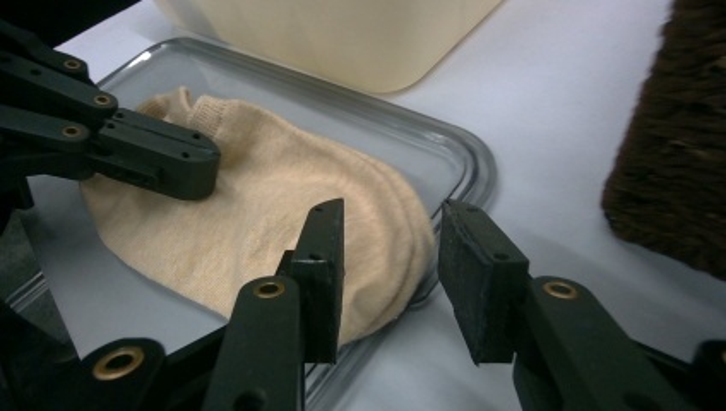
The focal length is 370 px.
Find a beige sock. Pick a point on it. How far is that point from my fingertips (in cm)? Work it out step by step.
Where the fingertips would meet: at (391, 227), depth ~ 11.2 cm
Beige sock: at (257, 206), depth ~ 14.5 cm
Forward = object depth - fingertip depth = 14.5 - 11.2 = 3.3 cm
Right of the fingertips ~ -5.0 cm
Down from the fingertips ~ -0.6 cm
Total distance = sqrt(forward**2 + right**2 + down**2) = sqrt(3.3**2 + (-5.0)**2 + (-0.6)**2) = 6.0 cm
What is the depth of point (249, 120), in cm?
15.4
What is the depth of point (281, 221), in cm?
13.3
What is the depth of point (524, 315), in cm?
6.6
